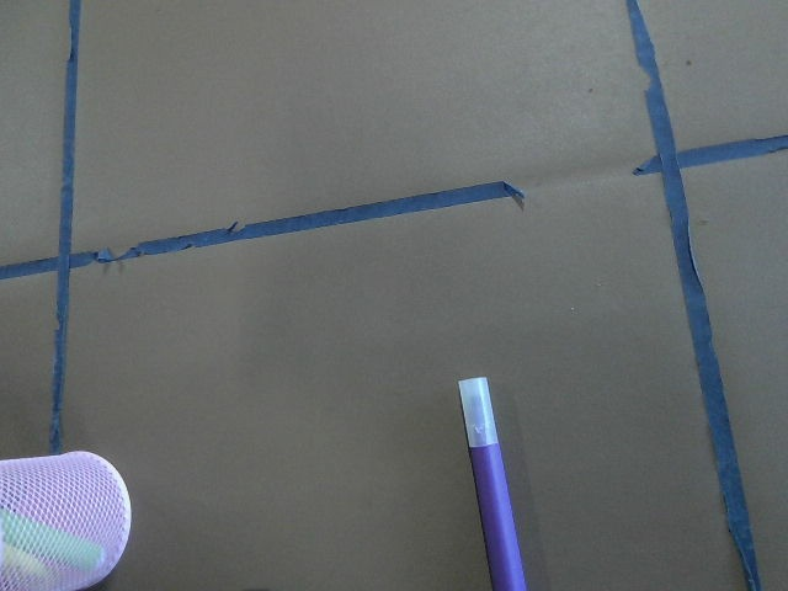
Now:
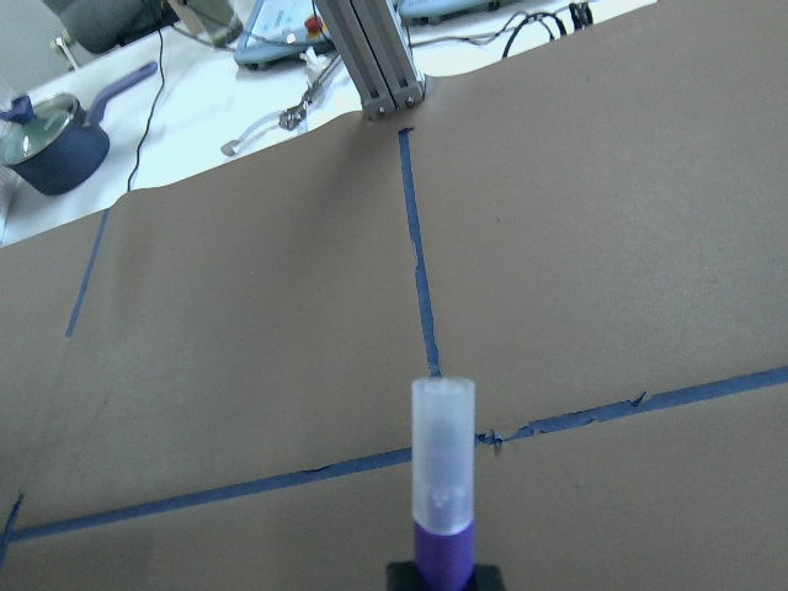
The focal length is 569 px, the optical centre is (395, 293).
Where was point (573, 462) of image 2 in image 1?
[164, 284]
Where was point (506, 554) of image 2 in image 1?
[95, 363]
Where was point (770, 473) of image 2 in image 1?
[313, 305]
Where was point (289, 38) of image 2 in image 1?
out of view
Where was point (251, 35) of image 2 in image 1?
out of view
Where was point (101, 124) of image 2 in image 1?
out of view
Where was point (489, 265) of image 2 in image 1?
[137, 66]
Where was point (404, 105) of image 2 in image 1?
out of view
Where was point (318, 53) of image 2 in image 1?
out of view
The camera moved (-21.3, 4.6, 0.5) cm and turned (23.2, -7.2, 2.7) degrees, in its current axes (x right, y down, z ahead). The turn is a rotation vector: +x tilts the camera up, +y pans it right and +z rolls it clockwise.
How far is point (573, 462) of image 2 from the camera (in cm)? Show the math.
Same point in image 1: (164, 284)
Lens distortion: small
With the camera's turn undone = (164, 284) rotated by (-23.2, 7.2, -2.7) degrees = (235, 532)
Shift in x = 235 - 573 = -338 px
Pixels from centre = 235 - 395 = -160 px
Depth = (focal length × move right - pixels from centre × move ahead) / shift = (569 × (-21.3) - (-160) × 0.5) / (-338) = (-12119.7 - (-80)) / (-338) = -12039.7 / (-338) = 35.6 cm
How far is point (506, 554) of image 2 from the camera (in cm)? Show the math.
Same point in image 1: (95, 363)
Lens distortion: small
With the camera's turn undone = (95, 363) rotated by (-23.2, 7.2, -2.7) degrees = (155, 626)
Shift in x = 155 - 506 = -351 px
Pixels from centre = 155 - 395 = -240 px
Depth = (focal length × move right - pixels from centre × move ahead) / shift = (569 × (-21.3) - (-240) × 0.5) / (-351) = (-12119.7 - (-120)) / (-351) = -11999.7 / (-351) = 34.2 cm
